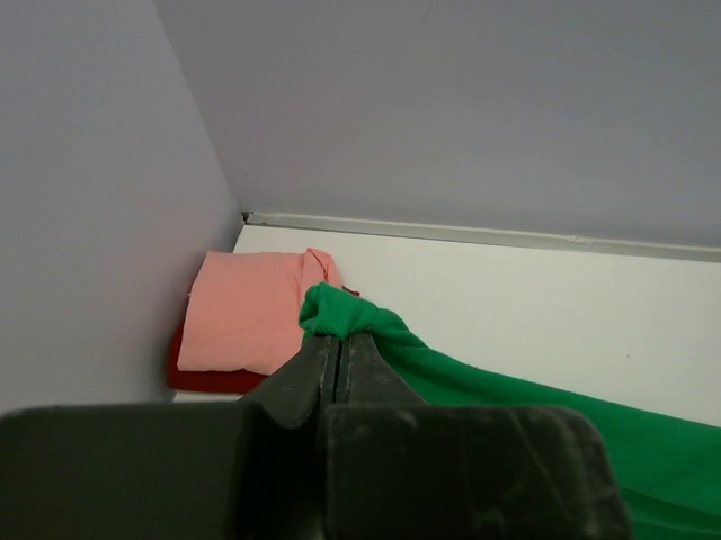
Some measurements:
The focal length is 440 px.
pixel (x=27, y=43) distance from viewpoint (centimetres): 39
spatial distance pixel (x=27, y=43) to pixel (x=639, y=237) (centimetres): 87
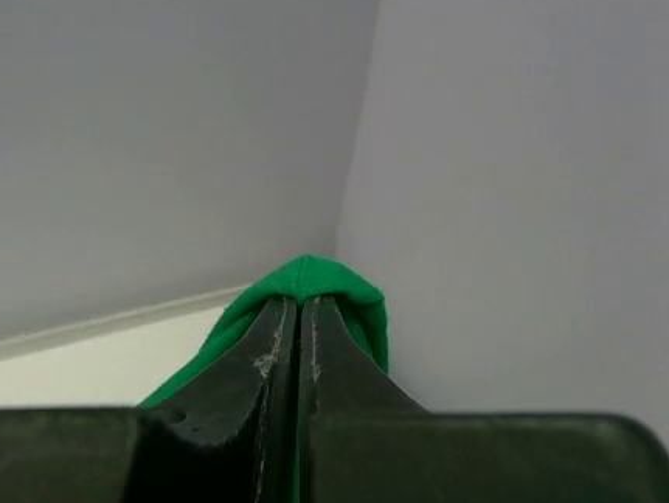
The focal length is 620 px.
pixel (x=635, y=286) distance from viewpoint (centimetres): 51
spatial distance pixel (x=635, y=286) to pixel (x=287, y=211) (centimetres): 52
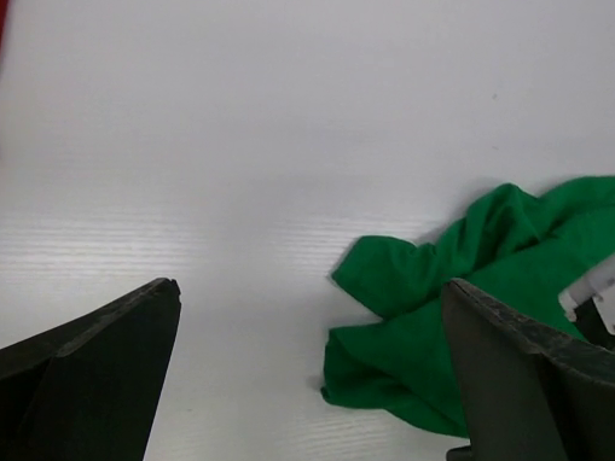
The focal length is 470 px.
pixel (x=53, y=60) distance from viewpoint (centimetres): 35
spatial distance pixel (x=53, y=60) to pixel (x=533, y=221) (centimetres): 40
